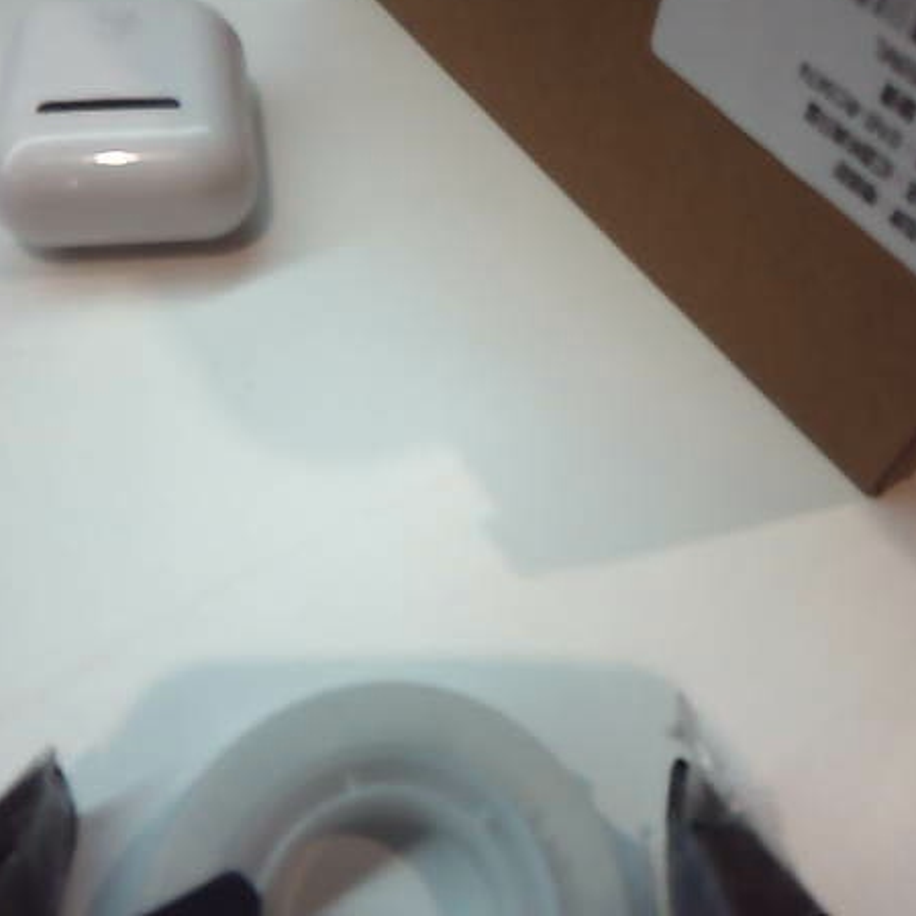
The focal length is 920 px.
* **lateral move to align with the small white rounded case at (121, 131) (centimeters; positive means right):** -4.2
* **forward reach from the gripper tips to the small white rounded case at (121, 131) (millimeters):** 82
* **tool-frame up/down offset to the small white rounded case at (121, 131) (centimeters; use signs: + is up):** 5.0
